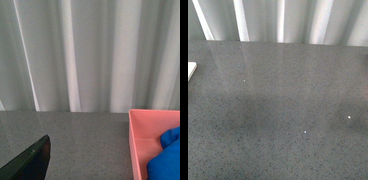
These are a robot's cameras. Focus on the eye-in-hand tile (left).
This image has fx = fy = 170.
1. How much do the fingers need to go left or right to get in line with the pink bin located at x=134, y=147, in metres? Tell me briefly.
From here, 0.059 metres to the right.
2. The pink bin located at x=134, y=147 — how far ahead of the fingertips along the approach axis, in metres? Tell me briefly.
0.189 metres more.
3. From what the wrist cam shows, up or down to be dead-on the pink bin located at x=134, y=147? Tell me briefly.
Should be down.
